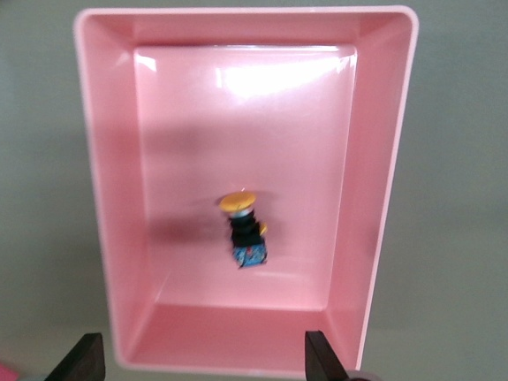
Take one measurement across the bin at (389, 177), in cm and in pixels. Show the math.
True span ~ 24.4 cm
Edge pixels: (95, 194), (390, 192)
Span in the image = sqrt((390 - 95)**2 + (194 - 192)**2) = 295 px
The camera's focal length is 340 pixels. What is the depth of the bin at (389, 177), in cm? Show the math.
Depth = focal length * true span / span in the image = 340 * 24.4 / 295 = 28.1 cm
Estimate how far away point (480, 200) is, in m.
0.36
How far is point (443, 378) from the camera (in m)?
0.45
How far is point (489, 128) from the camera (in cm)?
33.8
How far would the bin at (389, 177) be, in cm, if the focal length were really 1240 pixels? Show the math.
Depth = focal length * true span / span in the image = 1240 * 24.4 / 295 = 102.6 cm
